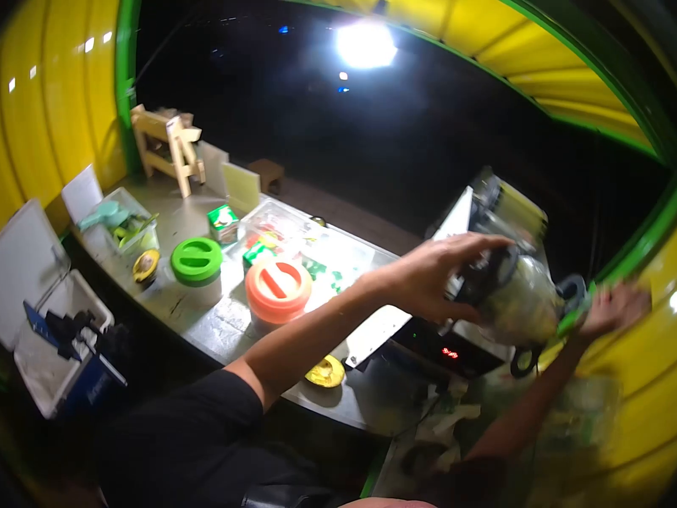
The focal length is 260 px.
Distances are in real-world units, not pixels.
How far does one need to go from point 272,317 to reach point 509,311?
408 mm

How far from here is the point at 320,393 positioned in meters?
0.585

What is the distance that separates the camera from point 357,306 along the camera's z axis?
30.5 cm

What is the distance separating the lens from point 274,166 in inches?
89.69

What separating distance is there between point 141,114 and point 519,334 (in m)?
1.173

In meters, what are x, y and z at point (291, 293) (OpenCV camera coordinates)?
(-0.092, 0.078, 0.505)

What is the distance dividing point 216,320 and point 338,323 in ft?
1.505

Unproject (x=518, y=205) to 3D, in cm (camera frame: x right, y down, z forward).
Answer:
(33.0, -8.6, 38.9)

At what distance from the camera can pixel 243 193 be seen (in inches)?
32.31

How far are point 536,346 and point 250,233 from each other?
0.774 m

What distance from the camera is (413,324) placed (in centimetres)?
40.7

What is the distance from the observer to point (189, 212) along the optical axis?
0.842m

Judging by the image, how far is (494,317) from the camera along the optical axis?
27.7 centimetres

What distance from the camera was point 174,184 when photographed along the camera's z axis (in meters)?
0.874

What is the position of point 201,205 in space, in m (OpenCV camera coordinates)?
(-0.522, -0.182, 0.883)

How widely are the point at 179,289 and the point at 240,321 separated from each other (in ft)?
0.707

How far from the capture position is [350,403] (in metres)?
0.589

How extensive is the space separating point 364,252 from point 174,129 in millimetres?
716
